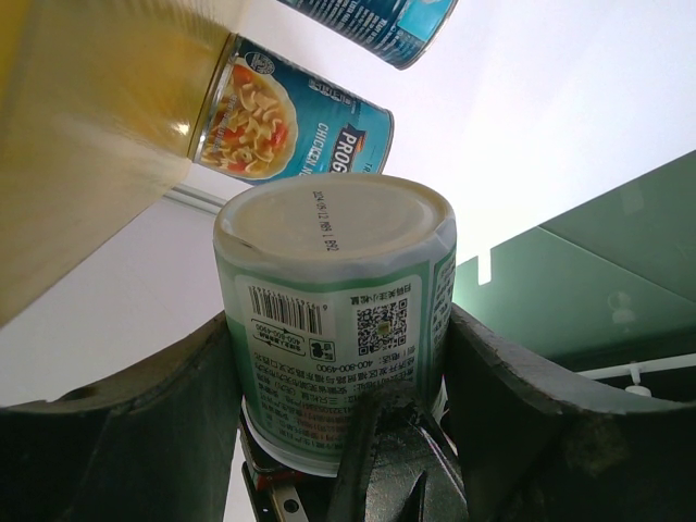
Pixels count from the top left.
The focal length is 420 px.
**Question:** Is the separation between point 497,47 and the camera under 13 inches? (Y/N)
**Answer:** N

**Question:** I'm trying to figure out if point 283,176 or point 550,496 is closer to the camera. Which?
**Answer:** Point 550,496

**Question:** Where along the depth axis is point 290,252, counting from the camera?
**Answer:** ~3.5 inches

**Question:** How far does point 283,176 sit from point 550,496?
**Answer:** ~9.1 inches

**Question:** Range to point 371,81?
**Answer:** ~21.6 inches

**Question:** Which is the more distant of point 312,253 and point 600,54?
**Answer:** Point 600,54

